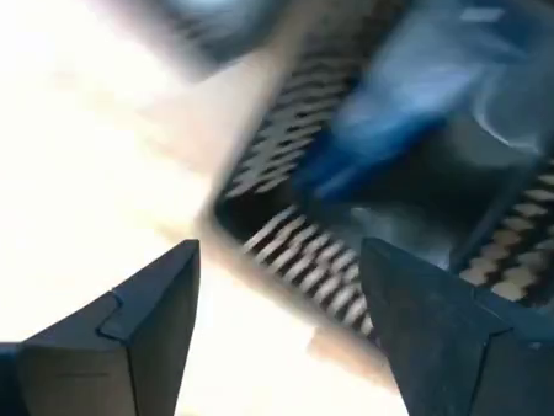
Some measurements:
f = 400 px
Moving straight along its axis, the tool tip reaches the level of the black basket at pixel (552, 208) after 4.2 centimetres.
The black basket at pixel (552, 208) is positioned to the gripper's right.
